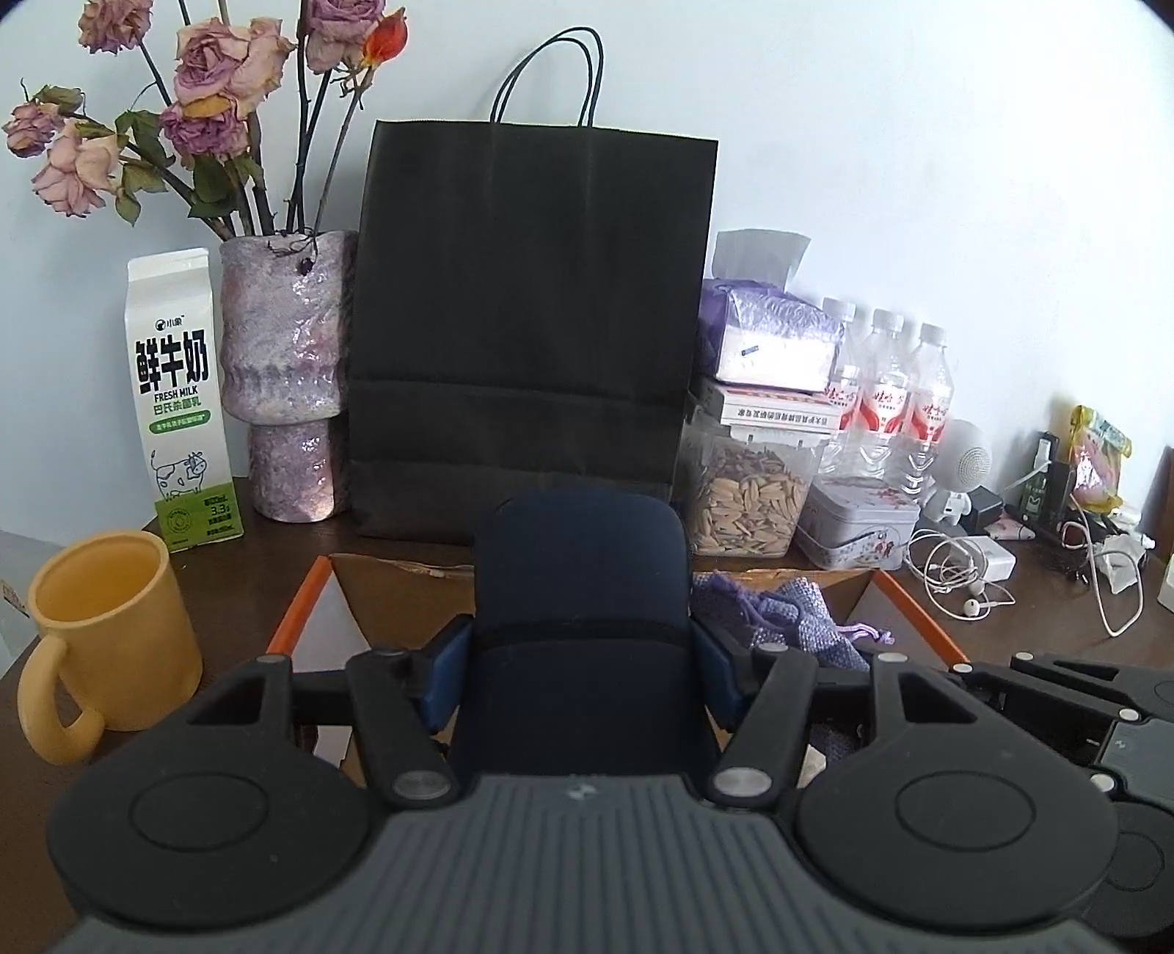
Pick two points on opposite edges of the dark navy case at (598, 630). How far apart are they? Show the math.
True size ≈ 5.6 cm
Opposite edges: (473, 633), (692, 629)
Size in the image = √((692 - 473)² + (633 - 629)²) = 219 px
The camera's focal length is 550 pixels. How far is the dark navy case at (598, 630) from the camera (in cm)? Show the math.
Depth = focal length · true size / size in the image = 550 · 5.6 / 219 = 14.1 cm
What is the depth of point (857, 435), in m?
0.489
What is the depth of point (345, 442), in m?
0.430
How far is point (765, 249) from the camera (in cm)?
37.6
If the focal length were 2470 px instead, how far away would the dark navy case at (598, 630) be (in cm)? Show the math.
Depth = focal length · true size / size in the image = 2470 · 5.6 / 219 = 63.2 cm
